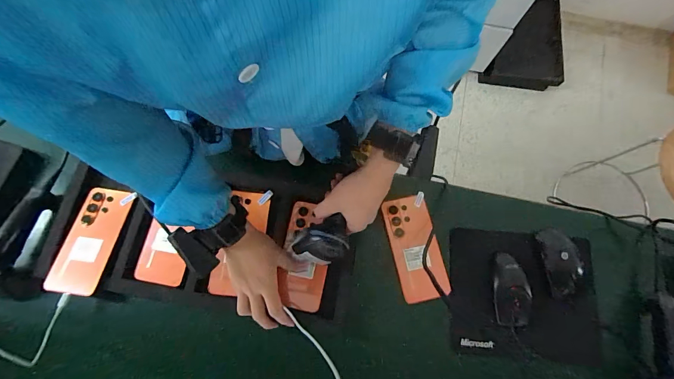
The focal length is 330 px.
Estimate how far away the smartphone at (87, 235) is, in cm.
52.9
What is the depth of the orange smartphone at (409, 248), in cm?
55.3
